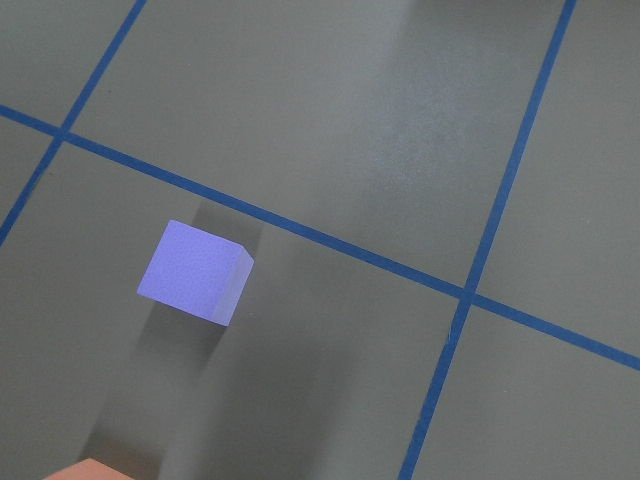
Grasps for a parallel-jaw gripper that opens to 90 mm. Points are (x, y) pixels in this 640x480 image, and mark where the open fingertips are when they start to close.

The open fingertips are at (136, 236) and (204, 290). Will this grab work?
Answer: No

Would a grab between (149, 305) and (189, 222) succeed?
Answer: Yes

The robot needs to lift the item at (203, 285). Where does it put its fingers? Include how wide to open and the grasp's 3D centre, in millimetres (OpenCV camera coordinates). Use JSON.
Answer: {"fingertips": [[174, 322], [226, 230]], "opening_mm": 84, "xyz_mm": [-98, 30, 378]}

